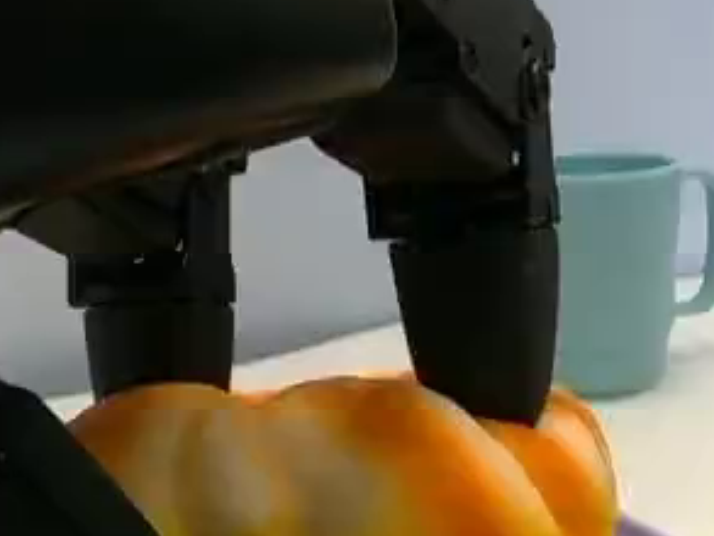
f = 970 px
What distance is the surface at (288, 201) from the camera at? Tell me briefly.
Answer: In camera coordinates, the surface at (288, 201) has a depth of 50.9 cm.
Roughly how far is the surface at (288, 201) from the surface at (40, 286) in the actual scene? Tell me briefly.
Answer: The surface at (40, 286) lies at a distance from the surface at (288, 201) of about 13.1 cm.
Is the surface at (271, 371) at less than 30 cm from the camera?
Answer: nope
